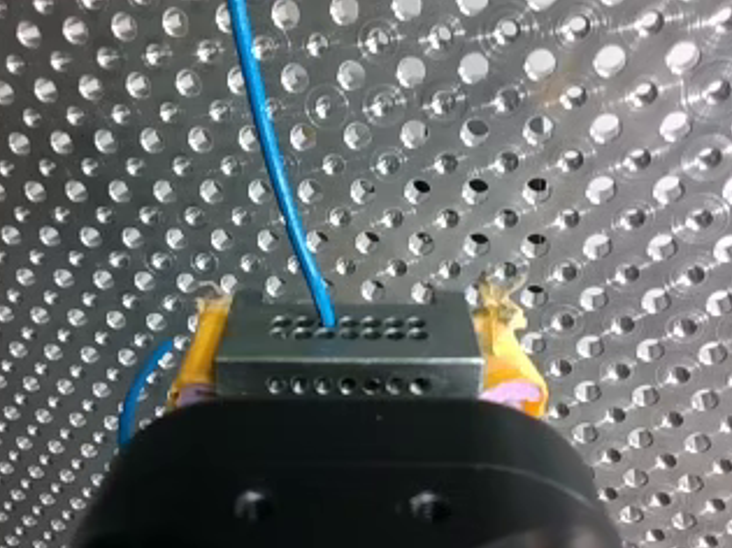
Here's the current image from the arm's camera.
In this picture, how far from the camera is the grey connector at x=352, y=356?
10.6 cm.
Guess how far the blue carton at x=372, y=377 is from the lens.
Can't see any blue carton.
